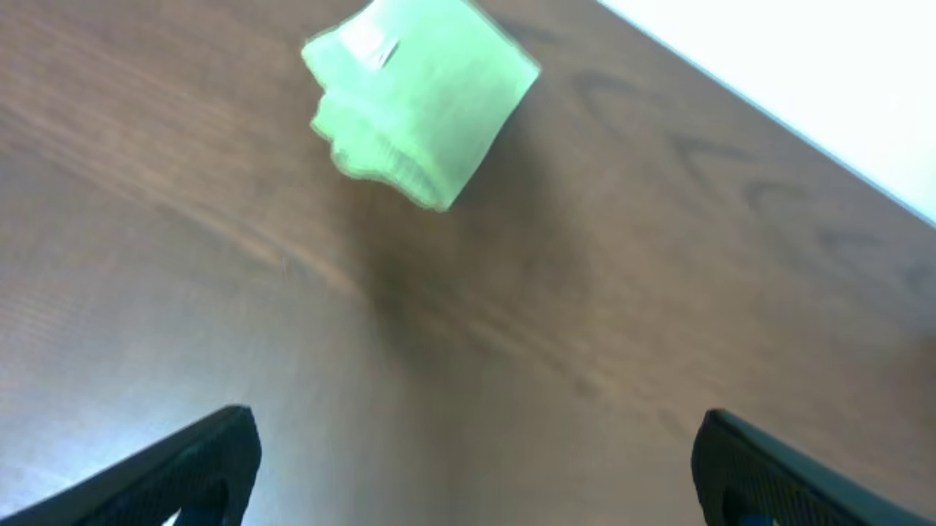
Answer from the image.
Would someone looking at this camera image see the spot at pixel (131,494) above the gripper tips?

No.

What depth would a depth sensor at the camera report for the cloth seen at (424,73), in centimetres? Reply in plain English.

The camera is separated from the cloth seen at (424,73) by 31.8cm.

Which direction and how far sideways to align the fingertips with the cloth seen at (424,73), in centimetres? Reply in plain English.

The TCP must translate sideways to align with the cloth seen at (424,73), by 3.1cm to the left.

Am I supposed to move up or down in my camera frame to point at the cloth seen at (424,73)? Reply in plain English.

To be aimed dead at the cloth seen at (424,73), I should move in my camera view up.

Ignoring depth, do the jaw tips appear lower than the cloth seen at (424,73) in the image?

Yes.

